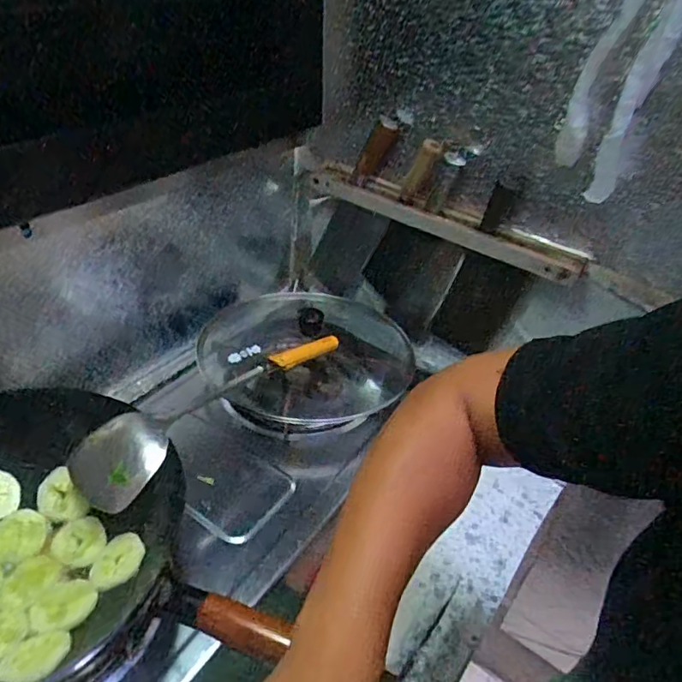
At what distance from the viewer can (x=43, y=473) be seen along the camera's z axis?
0.573 meters

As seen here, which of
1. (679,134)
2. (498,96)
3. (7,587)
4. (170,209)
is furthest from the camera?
(170,209)

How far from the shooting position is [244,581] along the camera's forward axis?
0.570 metres

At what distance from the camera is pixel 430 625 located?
65.3cm

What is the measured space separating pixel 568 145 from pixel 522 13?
0.509 feet

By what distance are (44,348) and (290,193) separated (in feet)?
1.560

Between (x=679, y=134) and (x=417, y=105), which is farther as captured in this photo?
(x=417, y=105)

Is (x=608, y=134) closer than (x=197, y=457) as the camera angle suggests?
Yes

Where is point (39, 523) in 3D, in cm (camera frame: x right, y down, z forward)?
(-30.9, 18.8, 54.5)

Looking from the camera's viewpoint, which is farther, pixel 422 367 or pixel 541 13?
pixel 422 367

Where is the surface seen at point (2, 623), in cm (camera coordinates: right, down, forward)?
(-29.8, 24.8, 46.7)

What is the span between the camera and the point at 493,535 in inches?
29.34

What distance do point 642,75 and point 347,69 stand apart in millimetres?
379

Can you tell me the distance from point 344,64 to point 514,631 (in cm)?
113.5

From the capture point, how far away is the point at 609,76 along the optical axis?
565 mm

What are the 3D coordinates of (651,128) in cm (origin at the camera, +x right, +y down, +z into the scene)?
(32.9, -22.5, 56.3)

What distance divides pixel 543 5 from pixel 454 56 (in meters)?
0.132

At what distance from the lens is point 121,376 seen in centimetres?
81.2

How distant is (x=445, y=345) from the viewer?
2.940ft

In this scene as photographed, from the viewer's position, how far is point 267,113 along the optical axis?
0.789 meters

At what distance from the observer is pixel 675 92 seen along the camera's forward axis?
1.757 ft

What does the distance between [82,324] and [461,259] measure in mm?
539

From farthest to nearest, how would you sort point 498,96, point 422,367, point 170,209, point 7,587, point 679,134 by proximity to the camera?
point 422,367 > point 170,209 > point 498,96 > point 679,134 > point 7,587
